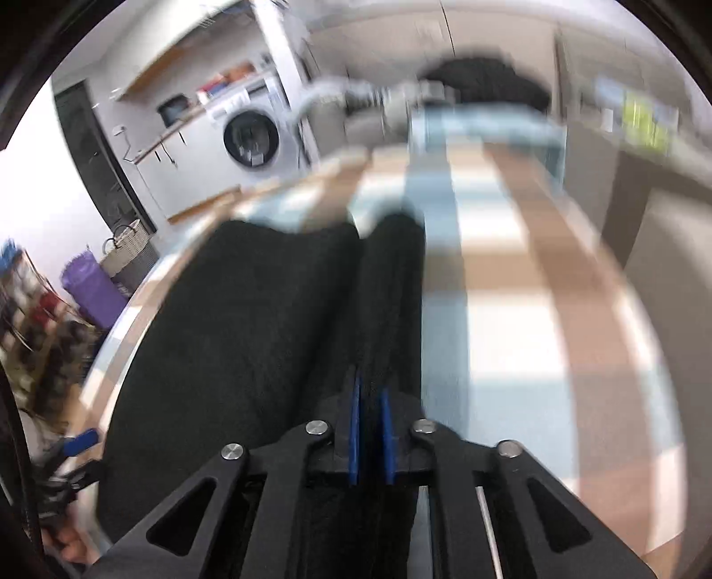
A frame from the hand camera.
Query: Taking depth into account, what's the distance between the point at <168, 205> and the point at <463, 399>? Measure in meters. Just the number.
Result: 3.54
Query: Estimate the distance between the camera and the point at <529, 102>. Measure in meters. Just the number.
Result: 1.13
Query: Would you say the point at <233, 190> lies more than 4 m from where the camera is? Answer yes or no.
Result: No
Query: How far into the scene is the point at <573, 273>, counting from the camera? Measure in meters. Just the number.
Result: 0.17
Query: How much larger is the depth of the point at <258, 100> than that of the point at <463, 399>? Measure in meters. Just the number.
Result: 1.38
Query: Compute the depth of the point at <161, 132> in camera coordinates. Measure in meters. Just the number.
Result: 1.77
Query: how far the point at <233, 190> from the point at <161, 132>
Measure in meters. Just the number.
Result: 1.17
